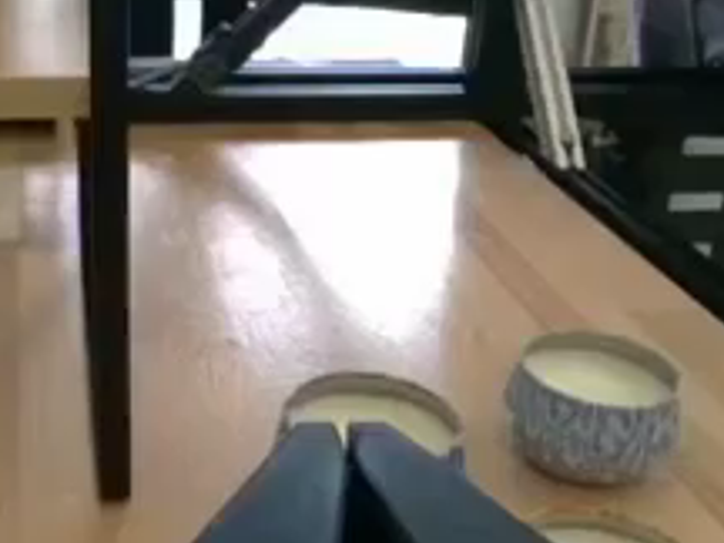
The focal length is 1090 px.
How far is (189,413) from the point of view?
1.356 ft

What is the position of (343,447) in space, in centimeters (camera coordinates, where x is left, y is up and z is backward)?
(0.2, -1.6, -9.7)

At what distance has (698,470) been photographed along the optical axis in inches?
16.39

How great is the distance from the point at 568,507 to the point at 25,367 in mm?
217

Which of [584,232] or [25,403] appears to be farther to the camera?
[584,232]

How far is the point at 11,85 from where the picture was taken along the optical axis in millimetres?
291

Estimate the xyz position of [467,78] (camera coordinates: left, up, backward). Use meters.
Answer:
(-0.074, 0.141, -0.814)

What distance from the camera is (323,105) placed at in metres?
0.774

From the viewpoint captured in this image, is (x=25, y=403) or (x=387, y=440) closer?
(x=387, y=440)

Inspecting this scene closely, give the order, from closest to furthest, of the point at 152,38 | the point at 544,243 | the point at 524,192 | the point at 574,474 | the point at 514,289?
the point at 574,474
the point at 514,289
the point at 544,243
the point at 524,192
the point at 152,38

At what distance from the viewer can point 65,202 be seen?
23.34 inches

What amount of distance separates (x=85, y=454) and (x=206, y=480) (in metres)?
0.046

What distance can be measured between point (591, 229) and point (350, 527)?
56.1 cm

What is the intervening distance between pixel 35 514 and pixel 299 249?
0.811ft

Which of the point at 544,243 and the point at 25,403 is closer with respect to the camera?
the point at 25,403

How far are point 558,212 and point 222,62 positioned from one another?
0.821ft

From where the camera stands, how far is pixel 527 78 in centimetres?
77.1

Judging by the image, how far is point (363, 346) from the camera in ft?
1.563

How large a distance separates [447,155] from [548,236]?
13.2cm

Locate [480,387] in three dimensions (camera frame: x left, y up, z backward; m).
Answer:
(-0.047, -0.048, -0.456)

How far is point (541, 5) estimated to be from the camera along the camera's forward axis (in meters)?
0.766

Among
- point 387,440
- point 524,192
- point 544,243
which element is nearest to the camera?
point 387,440

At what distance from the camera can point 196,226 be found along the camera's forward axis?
581 millimetres
